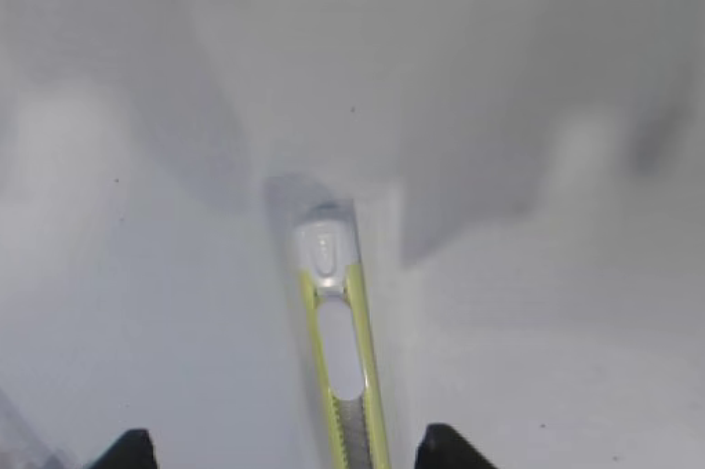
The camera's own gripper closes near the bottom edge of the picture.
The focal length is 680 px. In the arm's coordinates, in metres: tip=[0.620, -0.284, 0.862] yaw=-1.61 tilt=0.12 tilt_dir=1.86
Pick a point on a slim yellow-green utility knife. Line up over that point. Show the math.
Slim yellow-green utility knife: at (329, 255)
Going straight down, the gripper lands at: (300, 315)
Offset right in the picture ≈ 0.006 m
Offset up in the picture ≈ 0.015 m
Picture right, in the arm's axes = (cos(yaw), sin(yaw)) = (cos(-1.61), sin(-1.61)) = (-0.039, -0.999)
Picture up, in the arm's axes = (-sin(yaw), cos(yaw)) = (0.999, -0.039)
Move = offset right × picture right + offset up × picture up = 0.006 × (-0.039, -0.999) + 0.015 × (0.999, -0.039) = (0.015, -0.007) m
Target = tip + move = (0.620, -0.284) + (0.015, -0.007) = (0.635, -0.291) m
Length of the move = √(0.015² + (-0.007)²) = 0.017 m
Already lined up (within 0.02 m)? 0.017 < 0.02, so yes
